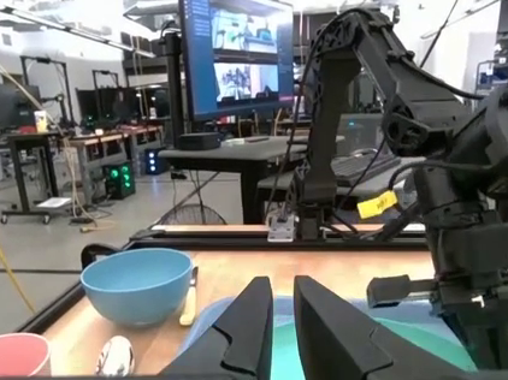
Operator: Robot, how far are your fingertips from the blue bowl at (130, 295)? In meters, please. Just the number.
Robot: 0.403
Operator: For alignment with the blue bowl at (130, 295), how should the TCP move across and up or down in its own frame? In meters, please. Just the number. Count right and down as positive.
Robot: [-0.148, 0.194]
